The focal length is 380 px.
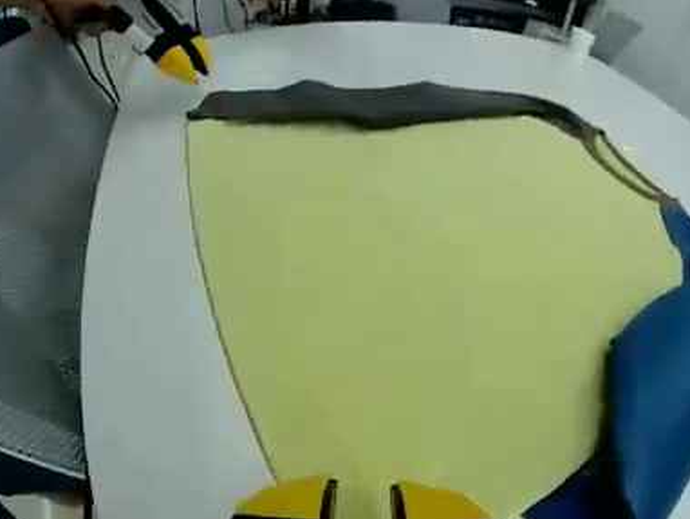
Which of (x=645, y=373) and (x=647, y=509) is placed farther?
(x=645, y=373)

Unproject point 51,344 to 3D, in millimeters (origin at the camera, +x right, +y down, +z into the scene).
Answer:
(-168, 42, 168)

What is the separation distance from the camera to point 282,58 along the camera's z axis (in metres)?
0.484

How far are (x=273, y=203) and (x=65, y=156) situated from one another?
229mm

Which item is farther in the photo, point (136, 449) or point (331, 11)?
point (331, 11)

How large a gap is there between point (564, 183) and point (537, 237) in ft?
0.309

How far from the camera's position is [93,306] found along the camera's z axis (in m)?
0.191

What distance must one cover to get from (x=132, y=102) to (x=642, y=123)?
2.531 ft

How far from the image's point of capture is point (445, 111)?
1.136 feet

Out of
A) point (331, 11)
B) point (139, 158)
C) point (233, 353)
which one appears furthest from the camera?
point (331, 11)

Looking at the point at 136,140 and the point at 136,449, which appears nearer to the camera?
the point at 136,449

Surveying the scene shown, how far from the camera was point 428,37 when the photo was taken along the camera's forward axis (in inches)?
24.90

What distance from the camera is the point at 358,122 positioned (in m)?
0.336

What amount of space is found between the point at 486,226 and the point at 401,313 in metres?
0.097

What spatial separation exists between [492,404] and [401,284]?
79mm

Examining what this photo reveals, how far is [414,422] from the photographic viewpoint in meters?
0.151

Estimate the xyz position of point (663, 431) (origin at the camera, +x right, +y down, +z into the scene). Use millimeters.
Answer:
(157, 78, 124)

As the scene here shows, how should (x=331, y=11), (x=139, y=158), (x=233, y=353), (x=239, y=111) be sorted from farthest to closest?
(x=331, y=11)
(x=239, y=111)
(x=139, y=158)
(x=233, y=353)

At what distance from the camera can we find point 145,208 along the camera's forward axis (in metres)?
0.251

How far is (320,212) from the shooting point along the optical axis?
0.802 feet

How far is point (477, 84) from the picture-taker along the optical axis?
448mm

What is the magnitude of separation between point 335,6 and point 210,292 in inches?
118.74

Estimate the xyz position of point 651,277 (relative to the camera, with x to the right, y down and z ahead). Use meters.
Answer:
(0.227, 0.006, 0.218)
